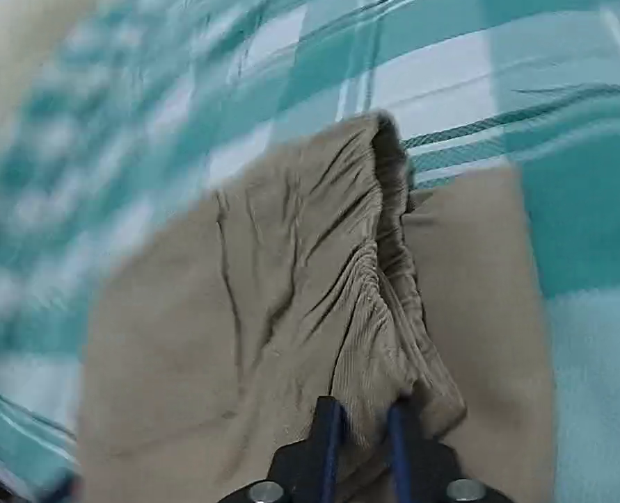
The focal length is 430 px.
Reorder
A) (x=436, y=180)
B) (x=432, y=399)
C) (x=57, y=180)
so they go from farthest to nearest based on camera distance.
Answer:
(x=57, y=180)
(x=436, y=180)
(x=432, y=399)

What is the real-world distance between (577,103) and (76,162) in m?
0.850

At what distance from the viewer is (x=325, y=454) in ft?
0.310

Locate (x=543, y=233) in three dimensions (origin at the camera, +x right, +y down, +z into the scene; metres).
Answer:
(0.093, -0.009, 0.153)

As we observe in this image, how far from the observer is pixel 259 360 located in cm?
18.8

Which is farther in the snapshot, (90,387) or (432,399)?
(90,387)

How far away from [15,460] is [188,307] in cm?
39.1

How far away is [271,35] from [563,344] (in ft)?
1.386

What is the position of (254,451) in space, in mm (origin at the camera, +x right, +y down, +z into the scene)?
(-25, 84, 167)

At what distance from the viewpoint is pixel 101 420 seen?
0.821 ft

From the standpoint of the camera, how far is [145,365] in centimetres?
24.2

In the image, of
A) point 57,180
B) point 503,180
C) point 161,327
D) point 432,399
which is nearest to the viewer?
point 432,399

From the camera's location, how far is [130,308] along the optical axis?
27.8cm

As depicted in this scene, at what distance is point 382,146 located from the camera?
0.643ft

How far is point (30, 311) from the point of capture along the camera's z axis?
621mm

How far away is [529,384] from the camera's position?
124 millimetres

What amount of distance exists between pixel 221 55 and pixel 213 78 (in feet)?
0.160

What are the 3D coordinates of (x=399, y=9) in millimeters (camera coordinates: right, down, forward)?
(65, -196, 299)

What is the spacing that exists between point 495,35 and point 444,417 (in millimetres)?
225

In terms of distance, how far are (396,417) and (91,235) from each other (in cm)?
54.8

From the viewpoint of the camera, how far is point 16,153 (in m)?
0.777

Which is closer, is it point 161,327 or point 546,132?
point 546,132

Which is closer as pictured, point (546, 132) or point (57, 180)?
point (546, 132)
